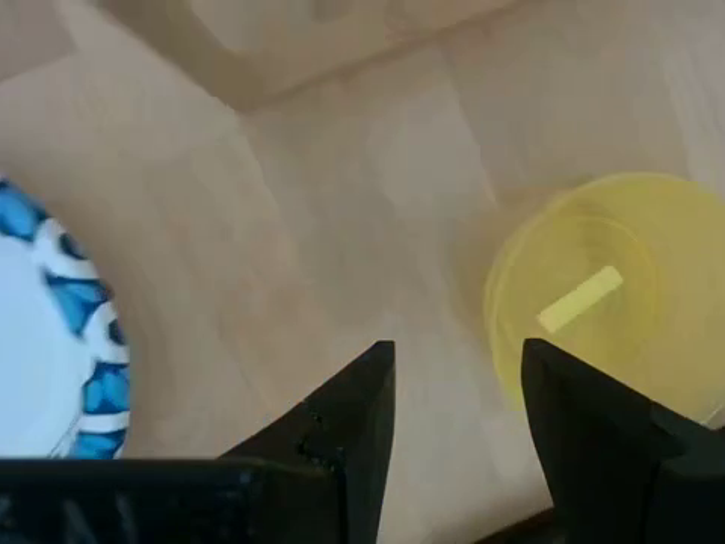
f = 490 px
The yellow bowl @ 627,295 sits 22.0 cm from the camera.
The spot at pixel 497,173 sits 20.8 cm from the camera.
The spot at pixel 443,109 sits 20.3 cm from the camera.
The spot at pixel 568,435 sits 7.8 cm from the camera.
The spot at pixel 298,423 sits 6.8 cm from the camera.
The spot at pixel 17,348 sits 21.1 cm from the camera.
